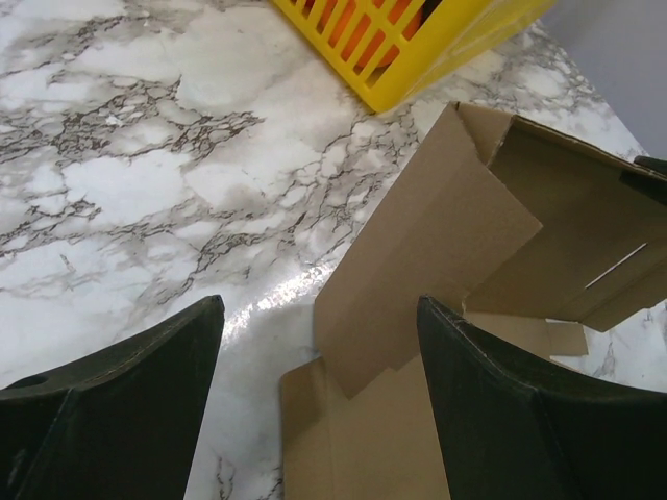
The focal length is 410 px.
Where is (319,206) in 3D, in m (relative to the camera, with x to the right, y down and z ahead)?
(-0.011, -0.031, 0.267)

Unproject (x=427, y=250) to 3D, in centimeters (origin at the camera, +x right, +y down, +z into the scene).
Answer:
(3.4, -0.2, 15.3)

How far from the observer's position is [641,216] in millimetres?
228

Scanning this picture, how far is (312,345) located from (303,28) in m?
0.244

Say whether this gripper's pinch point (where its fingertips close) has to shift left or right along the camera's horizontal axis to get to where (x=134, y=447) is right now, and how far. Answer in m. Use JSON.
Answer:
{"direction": "left", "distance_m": 0.036}

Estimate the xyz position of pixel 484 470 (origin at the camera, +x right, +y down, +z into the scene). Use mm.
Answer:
(31, 46, 85)

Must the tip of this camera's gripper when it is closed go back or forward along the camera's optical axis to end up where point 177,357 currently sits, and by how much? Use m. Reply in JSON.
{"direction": "back", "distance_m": 0.041}

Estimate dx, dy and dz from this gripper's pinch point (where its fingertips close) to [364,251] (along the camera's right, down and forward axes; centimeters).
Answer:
(1.9, -2.0, 3.9)

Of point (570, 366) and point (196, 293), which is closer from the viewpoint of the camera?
point (196, 293)

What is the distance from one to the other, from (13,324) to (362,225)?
0.634ft

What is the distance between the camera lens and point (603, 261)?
10.29 inches

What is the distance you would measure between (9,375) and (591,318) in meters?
0.369

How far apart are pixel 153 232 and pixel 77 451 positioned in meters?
0.157

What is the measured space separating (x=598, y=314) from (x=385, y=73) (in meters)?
0.246

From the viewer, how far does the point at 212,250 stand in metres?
0.220

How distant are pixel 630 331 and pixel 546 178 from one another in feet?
0.889

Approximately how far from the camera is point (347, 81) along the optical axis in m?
0.318

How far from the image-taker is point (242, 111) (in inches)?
10.63

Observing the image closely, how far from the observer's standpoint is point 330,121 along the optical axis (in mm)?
305

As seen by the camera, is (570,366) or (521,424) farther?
(570,366)

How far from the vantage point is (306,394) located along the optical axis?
0.690 feet

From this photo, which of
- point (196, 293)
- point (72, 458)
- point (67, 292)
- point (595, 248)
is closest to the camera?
point (72, 458)

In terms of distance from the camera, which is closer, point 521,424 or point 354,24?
point 521,424

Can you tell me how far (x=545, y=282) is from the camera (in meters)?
0.272

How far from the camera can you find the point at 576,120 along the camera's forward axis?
1.696 ft

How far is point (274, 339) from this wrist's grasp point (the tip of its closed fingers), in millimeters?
76

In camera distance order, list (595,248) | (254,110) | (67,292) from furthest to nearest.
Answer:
(254,110), (595,248), (67,292)
